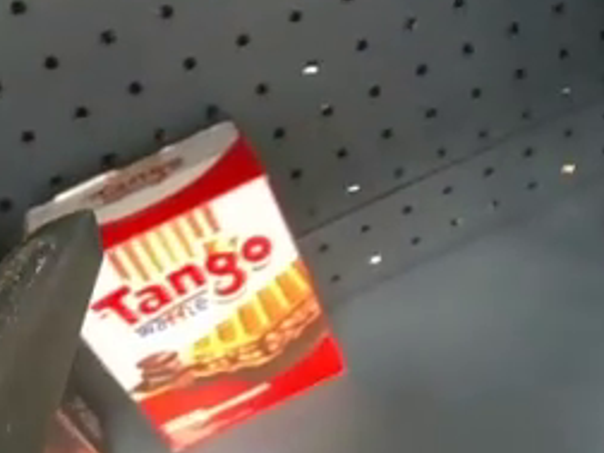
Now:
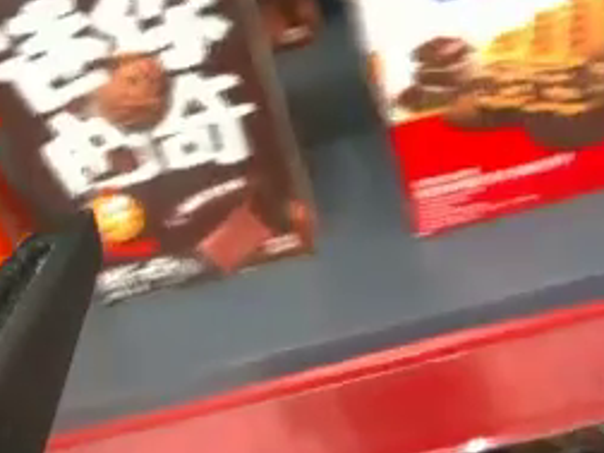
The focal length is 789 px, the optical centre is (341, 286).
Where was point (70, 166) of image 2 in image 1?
out of view
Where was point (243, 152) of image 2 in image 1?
out of view
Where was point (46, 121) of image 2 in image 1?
out of view
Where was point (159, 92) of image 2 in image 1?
out of view
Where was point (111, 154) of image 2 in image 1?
out of view
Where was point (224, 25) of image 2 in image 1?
out of view
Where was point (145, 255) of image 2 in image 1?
out of view
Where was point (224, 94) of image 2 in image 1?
out of view
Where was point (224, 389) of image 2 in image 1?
out of view
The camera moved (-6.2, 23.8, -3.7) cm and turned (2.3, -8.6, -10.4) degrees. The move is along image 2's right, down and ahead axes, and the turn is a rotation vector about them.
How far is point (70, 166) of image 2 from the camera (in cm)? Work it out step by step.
Same point in image 1: out of view, so can't triangulate
Estimated depth ≈ 26.4 cm
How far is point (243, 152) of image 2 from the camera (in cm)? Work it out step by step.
Same point in image 1: out of view, so can't triangulate
Estimated depth ≈ 26.7 cm
